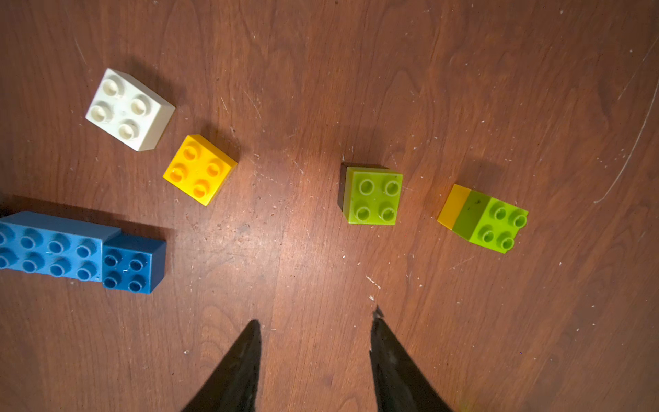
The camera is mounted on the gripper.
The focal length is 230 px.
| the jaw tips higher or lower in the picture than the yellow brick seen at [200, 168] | lower |
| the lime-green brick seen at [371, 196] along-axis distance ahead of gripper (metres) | 0.066 |
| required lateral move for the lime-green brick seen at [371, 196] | right |
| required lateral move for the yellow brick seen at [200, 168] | left |
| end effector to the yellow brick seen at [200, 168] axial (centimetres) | 7.7 |
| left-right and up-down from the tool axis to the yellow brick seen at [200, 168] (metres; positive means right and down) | -0.079, -0.042 |
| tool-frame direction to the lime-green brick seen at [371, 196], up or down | up |
